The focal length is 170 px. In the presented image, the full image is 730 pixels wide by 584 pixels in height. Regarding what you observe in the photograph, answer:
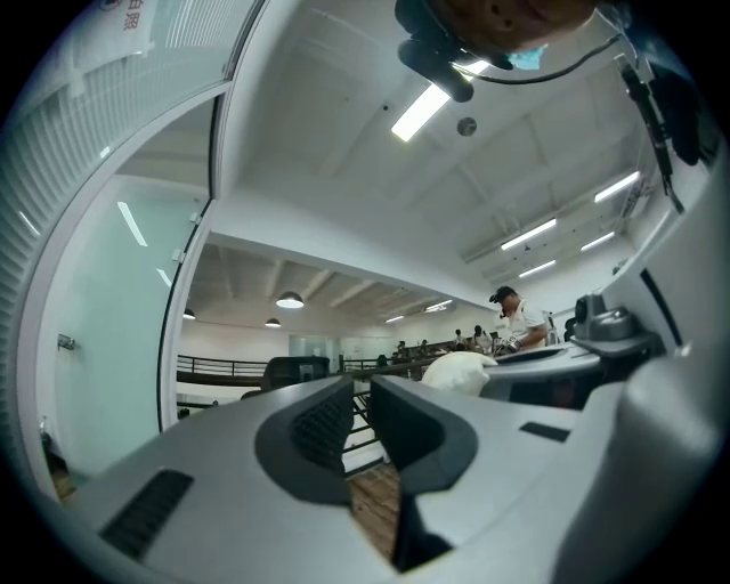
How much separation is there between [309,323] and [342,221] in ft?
16.157

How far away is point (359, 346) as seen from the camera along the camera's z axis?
6308 mm

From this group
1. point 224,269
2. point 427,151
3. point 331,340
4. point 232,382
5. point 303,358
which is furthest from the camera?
point 331,340

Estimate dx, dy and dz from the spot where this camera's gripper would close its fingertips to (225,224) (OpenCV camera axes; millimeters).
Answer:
(-1260, -664, 1132)

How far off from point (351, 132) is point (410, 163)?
3.282 ft

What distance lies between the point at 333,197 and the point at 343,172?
0.533 metres

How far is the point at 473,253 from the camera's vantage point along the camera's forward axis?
13.959 ft

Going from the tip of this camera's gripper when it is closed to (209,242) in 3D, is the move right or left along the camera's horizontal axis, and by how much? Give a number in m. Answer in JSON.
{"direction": "left", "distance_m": 1.435}

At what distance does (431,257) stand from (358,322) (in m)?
4.060

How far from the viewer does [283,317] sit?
5765 millimetres

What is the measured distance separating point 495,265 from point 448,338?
3033 mm

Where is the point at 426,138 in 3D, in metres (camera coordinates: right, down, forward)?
(0.851, -2.128, 1.840)

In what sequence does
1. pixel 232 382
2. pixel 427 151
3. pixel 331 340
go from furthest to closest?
pixel 331 340, pixel 427 151, pixel 232 382

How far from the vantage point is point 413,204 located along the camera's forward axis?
3.002 metres

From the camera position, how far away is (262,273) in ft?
14.506

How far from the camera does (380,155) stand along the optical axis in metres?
2.088

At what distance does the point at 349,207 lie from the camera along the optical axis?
2.317 meters

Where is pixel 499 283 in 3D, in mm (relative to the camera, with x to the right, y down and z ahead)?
(4739, -297, 5167)

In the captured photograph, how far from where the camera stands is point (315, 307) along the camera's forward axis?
6512mm

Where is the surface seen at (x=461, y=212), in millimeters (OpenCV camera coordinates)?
(2043, -1674, 3167)

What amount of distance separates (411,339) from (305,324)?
4023mm

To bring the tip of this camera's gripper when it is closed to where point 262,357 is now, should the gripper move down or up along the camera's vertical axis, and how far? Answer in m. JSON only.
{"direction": "down", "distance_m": 2.133}

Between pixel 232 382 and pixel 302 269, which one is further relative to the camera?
pixel 302 269

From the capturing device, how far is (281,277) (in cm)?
482.4

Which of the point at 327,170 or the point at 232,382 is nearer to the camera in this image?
the point at 232,382

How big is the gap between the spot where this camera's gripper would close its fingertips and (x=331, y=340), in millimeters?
6808

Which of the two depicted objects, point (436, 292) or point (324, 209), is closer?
point (324, 209)
